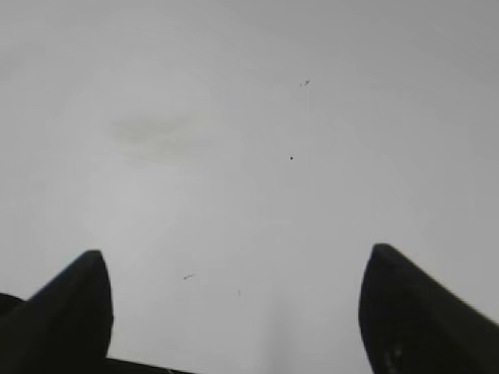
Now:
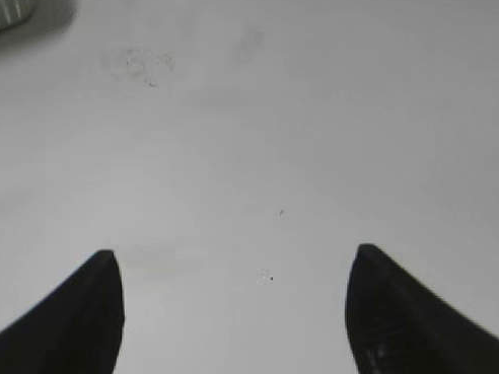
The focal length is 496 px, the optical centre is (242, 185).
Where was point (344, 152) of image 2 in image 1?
[380, 12]
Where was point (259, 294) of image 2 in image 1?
[275, 177]
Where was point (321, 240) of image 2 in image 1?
[346, 119]
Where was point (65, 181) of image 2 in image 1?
[57, 46]
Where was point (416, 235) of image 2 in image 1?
[456, 113]
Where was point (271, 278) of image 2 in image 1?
[289, 160]
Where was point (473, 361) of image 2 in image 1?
on the gripper
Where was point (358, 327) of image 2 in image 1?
on the gripper
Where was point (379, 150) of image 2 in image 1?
[423, 10]
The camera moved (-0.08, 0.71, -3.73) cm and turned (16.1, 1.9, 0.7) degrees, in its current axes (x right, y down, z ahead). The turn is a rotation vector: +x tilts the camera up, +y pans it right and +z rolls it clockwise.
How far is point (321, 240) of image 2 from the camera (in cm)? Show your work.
Match in image 1: (346, 119)
Lens distortion: small
With the camera's turn undone = (346, 119) rotated by (-16.1, -1.9, -0.7) degrees = (329, 258)
Shift in y = 258 − 240 = 18 px
Pixels from centre = 258 − 185 = 73 px
Depth = (focal length × move down − pixels from centre × move ahead) / shift = (496 × 0.71 − 73 × (-3.73)) / 18 = (352.16 − (-272.29)) / 18 = 624.45 / 18 = 34.7 cm
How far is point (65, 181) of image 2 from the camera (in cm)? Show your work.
Match in image 1: (57, 46)
Lens distortion: small
With the camera's turn undone = (57, 46) rotated by (-16.1, -1.9, -0.7) degrees = (44, 190)
Shift in x = 44 − 65 = -21 px
Pixels from centre = 44 − 242 = -198 px
Depth = (focal length × move right − pixels from centre × move ahead) / shift = (496 × (-0.08) − (-198) × (-3.73)) / (-21) = (-39.68 − 738.54) / (-21) = -778.22 / (-21) = 37.1 cm
